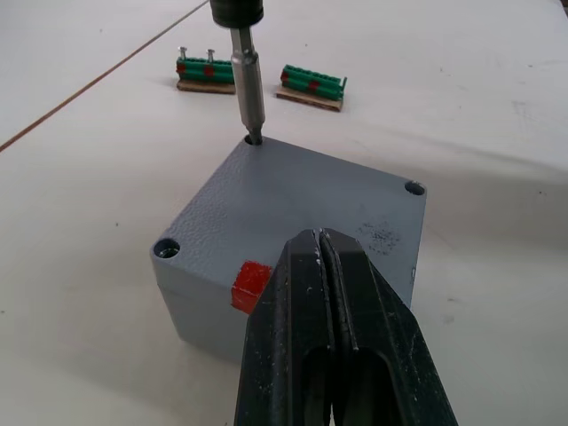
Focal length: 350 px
How far away does point (350, 99) sit from the point where this was shot, in inches? 10.7
between the flat grey lid seen at (310, 192) and point (413, 275) which is further from camera flat grey lid seen at (310, 192)
Which one is more distant from the lens: point (464, 87) or point (67, 119)? point (464, 87)
